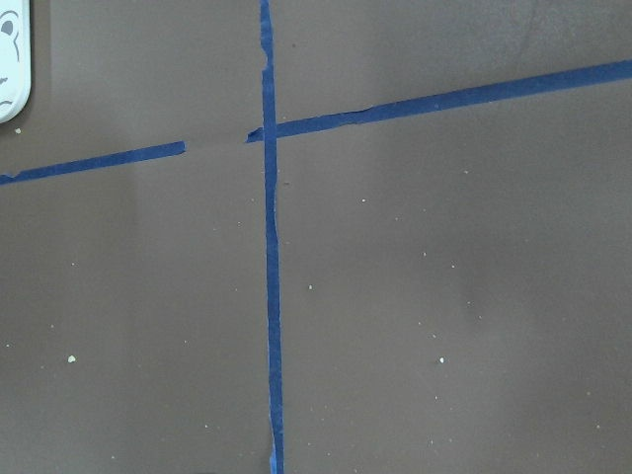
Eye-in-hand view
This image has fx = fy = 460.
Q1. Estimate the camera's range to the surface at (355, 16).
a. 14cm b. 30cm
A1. b. 30cm

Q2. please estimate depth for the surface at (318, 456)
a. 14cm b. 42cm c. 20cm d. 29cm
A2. d. 29cm

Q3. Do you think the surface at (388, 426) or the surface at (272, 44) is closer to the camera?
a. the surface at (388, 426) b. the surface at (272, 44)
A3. a. the surface at (388, 426)

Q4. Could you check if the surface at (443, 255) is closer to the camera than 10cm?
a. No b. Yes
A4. a. No

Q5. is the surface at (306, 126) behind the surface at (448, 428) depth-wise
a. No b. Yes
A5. b. Yes

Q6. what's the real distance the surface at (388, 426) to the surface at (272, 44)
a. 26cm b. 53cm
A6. a. 26cm

